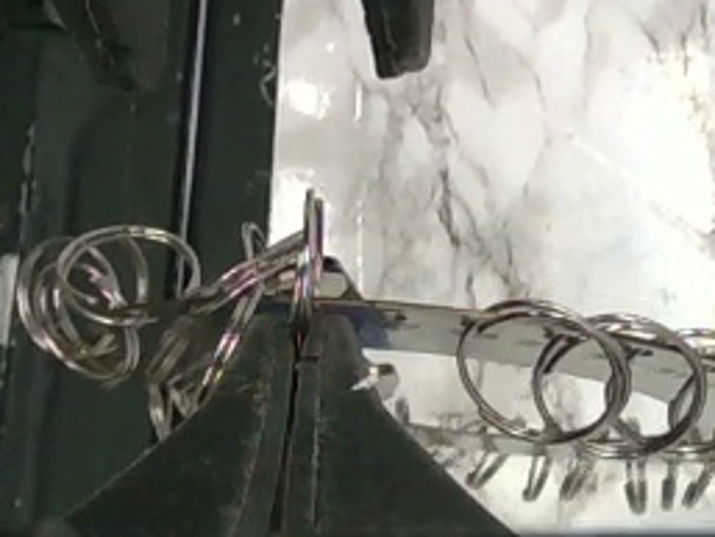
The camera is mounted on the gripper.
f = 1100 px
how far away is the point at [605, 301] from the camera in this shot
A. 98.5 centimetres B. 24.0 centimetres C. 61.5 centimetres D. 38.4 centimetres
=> D
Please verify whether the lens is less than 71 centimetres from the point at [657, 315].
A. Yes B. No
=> A
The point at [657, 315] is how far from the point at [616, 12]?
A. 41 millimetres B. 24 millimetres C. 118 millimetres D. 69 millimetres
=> C
